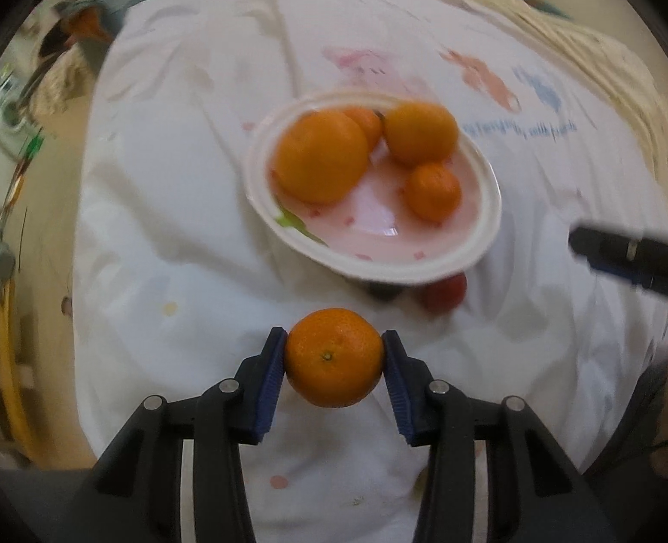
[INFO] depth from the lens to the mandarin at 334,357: 3.9 inches
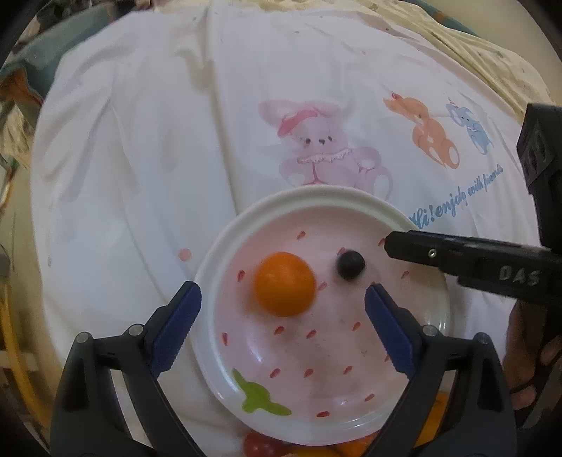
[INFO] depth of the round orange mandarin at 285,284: 5.1 inches
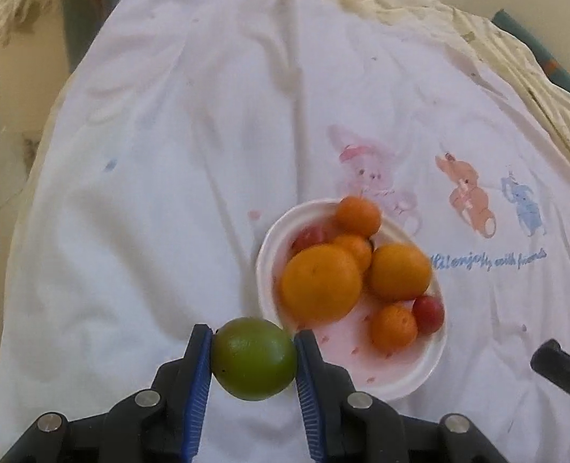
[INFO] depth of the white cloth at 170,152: 11.6 inches
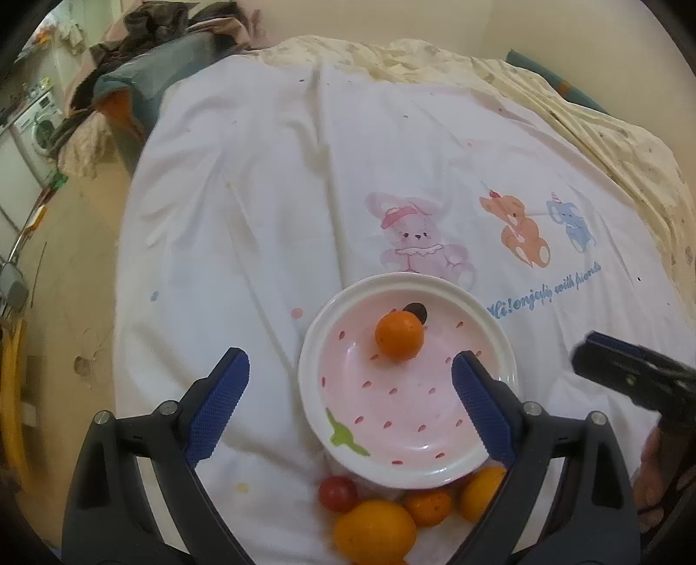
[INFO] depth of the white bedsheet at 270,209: 11.4 inches
